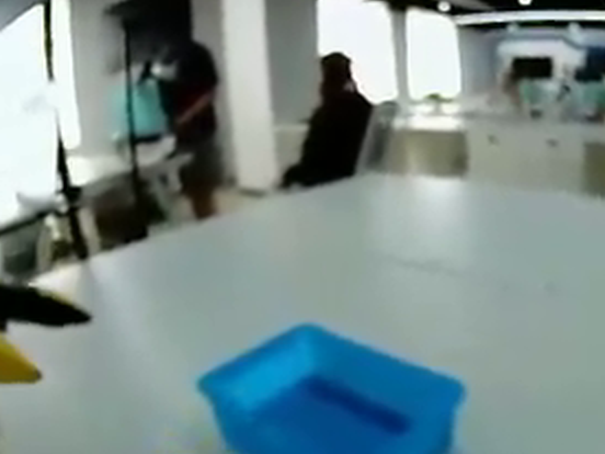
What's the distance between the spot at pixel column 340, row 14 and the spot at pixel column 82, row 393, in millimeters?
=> My estimate is 5025 mm.
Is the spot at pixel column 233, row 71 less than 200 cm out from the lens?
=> no
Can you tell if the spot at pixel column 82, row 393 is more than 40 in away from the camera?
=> no
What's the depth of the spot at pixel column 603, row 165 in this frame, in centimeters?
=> It's about 253 cm away.
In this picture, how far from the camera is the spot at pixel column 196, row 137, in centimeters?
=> It's roughly 258 cm from the lens.
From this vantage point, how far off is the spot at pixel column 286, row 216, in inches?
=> It's roughly 39 in from the lens.
